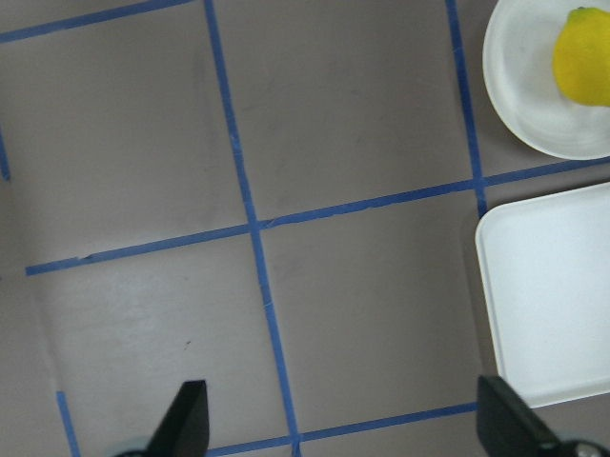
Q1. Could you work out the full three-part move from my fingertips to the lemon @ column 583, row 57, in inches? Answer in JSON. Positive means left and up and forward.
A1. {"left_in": -9.0, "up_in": 7.1, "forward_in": 9.7}

